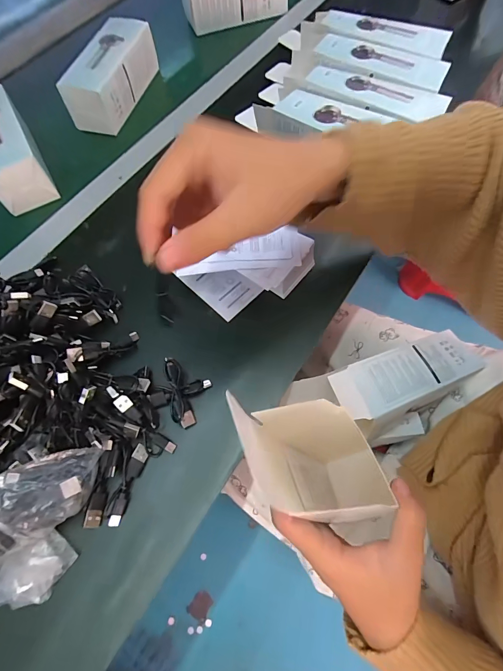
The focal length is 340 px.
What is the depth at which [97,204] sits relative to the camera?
410 mm

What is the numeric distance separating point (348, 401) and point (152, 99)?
514mm

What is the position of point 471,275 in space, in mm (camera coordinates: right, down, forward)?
(215, -58, 334)

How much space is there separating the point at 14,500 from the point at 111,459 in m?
0.068

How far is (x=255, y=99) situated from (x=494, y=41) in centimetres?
45.5

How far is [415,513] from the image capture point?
227 millimetres

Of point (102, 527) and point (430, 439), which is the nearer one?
point (102, 527)

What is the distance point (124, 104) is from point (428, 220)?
42.5 cm

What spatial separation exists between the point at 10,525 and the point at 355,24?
656 millimetres

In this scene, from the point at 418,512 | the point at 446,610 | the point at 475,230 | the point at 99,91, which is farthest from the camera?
the point at 99,91

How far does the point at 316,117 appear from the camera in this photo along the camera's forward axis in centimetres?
37.9

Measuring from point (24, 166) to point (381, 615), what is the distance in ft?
1.723

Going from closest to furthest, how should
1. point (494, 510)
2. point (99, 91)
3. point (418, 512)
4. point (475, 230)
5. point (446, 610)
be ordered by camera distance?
1. point (418, 512)
2. point (494, 510)
3. point (475, 230)
4. point (446, 610)
5. point (99, 91)

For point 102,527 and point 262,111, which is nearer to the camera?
point 102,527

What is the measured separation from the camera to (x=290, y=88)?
1.320 ft

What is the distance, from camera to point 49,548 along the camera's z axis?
0.861ft

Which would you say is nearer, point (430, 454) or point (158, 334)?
point (158, 334)

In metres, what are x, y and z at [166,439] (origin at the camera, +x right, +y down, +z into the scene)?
(-0.074, 0.090, 0.297)

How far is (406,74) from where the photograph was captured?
40.9 cm

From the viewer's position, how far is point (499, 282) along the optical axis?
32.4cm

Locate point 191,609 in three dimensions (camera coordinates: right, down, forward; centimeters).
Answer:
(-15.1, 68.3, 85.3)

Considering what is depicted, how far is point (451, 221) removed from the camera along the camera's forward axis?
30.4 cm

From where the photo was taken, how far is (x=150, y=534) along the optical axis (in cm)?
27.2
